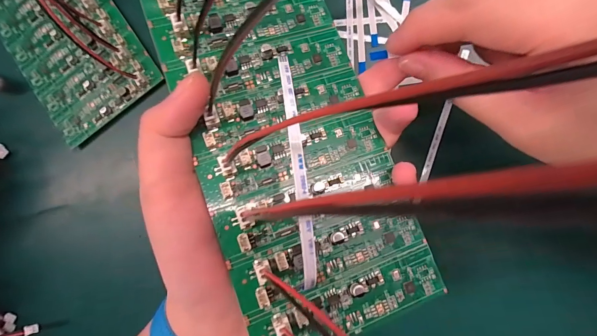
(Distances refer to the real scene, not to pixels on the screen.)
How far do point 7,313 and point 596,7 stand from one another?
0.348 meters

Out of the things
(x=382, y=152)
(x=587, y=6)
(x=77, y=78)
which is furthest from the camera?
(x=77, y=78)

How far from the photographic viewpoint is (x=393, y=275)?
0.443 feet

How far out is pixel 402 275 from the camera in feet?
0.446

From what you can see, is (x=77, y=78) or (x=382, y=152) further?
(x=77, y=78)

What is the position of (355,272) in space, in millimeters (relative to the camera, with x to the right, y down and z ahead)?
(24, 44, 133)

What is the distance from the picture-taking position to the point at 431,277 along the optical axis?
138 mm

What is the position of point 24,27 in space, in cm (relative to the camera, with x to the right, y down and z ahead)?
(-19.3, -9.8, 22.4)

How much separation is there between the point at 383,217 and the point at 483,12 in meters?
0.083

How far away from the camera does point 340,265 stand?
5.22 inches

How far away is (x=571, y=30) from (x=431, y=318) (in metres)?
0.163

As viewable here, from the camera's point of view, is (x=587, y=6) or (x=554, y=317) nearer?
(x=587, y=6)

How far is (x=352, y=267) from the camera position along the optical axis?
133mm

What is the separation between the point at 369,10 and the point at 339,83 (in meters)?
0.085

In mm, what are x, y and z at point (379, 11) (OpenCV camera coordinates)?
(52, -100, 203)

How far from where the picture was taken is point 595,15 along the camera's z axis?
0.082 meters

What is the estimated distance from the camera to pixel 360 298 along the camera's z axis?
13.1 cm

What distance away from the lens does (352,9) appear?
0.206m

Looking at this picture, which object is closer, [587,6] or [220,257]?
[587,6]

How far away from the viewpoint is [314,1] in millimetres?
158

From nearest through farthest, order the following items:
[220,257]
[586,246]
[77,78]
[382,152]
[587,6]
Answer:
[587,6], [220,257], [382,152], [586,246], [77,78]

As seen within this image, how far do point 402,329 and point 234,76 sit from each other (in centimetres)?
16.7

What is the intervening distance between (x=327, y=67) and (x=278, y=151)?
4.8 centimetres
